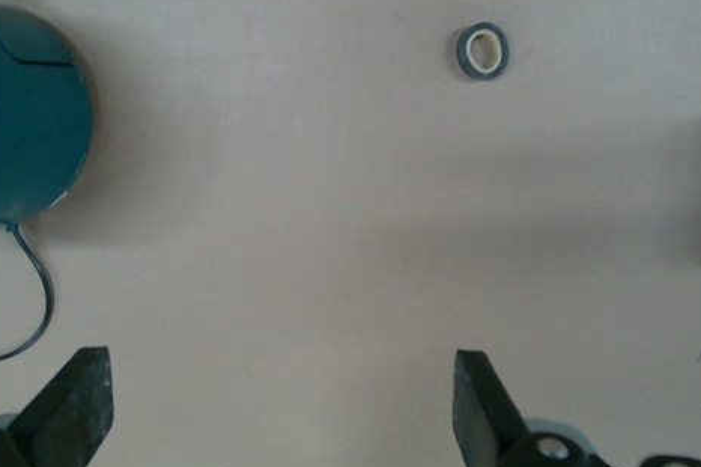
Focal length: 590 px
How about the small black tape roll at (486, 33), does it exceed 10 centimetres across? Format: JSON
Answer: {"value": false}
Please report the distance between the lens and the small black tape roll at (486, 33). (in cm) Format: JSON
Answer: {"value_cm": 58.2}
